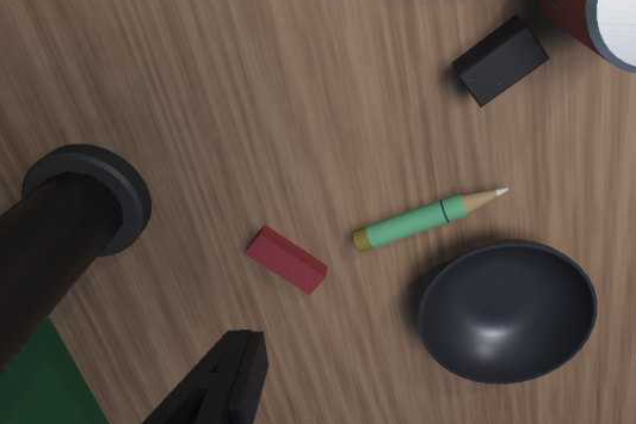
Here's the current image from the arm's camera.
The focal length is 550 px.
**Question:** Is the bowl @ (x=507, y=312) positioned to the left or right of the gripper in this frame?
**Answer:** right

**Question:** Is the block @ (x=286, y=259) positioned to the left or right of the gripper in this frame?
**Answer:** left

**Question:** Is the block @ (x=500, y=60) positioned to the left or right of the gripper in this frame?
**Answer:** right

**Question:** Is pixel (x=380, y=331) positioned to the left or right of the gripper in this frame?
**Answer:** left

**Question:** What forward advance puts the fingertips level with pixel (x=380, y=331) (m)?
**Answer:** 0.308 m

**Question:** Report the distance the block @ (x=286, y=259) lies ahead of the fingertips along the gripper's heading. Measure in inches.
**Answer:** 11.5 in

